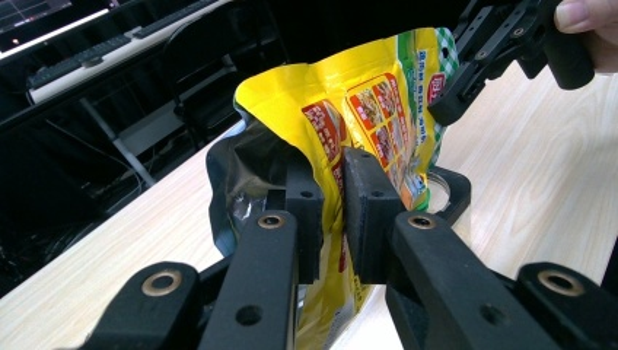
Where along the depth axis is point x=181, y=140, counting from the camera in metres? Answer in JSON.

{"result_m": 2.021}

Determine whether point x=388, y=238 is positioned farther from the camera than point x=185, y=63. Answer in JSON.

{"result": false}

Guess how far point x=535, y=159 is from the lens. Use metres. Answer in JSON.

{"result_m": 0.350}

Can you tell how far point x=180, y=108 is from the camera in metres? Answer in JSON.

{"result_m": 1.283}

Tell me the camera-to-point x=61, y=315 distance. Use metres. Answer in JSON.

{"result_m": 0.402}

